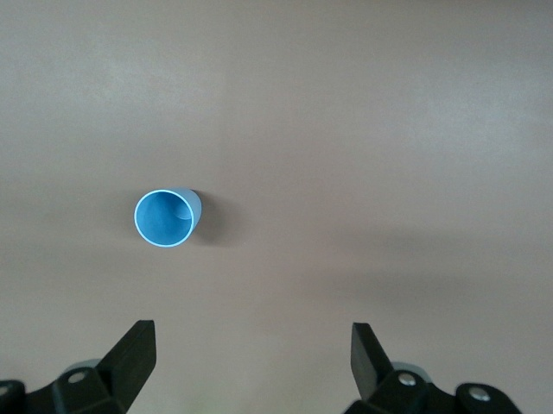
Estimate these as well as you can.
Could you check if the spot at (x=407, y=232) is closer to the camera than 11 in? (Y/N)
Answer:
N
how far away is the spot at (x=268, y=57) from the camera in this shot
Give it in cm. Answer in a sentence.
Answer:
The distance from the camera to the spot at (x=268, y=57) is 49.5 cm.
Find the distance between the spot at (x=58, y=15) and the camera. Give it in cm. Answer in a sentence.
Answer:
The spot at (x=58, y=15) appears at a camera distance of 48.3 cm.
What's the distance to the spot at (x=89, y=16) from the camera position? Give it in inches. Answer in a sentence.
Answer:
The camera sees the spot at (x=89, y=16) at a depth of 19.0 in.
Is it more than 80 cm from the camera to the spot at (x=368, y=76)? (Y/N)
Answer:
N
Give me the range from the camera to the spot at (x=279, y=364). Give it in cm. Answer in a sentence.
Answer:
The camera sees the spot at (x=279, y=364) at a depth of 59.1 cm.
